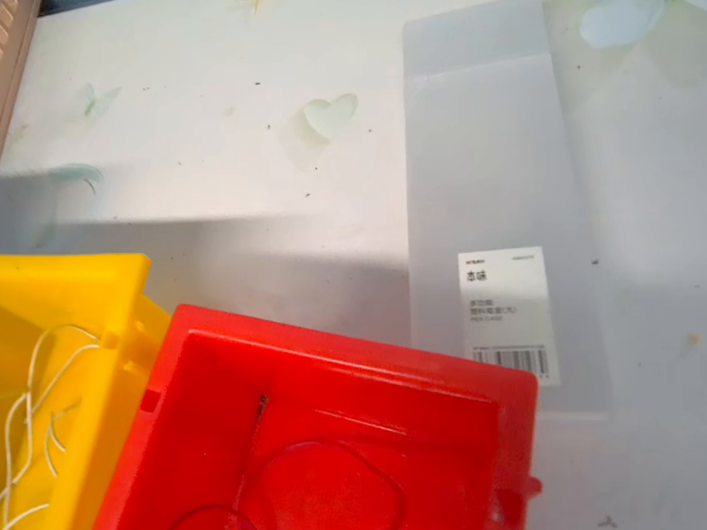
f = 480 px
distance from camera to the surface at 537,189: 0.243m
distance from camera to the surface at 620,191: 0.253m
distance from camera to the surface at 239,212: 0.287m
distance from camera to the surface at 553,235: 0.230m
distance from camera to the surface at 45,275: 0.189m
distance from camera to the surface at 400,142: 0.291m
